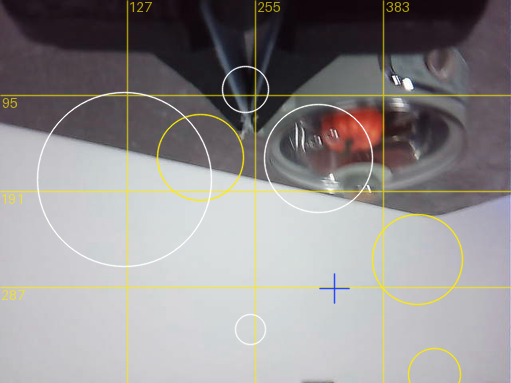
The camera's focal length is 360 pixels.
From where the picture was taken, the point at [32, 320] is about 24.9 inches away.
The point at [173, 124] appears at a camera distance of 27.1 inches.
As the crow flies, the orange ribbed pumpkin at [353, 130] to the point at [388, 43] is 17.5 inches.
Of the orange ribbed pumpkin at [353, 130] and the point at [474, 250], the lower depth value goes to the orange ribbed pumpkin at [353, 130].
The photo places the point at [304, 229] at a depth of 35.9 inches.
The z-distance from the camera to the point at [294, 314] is 32.3 inches.
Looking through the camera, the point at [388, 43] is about 2.2 inches away.
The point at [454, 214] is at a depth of 43.6 inches.
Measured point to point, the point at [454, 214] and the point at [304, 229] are 20.7 inches apart.
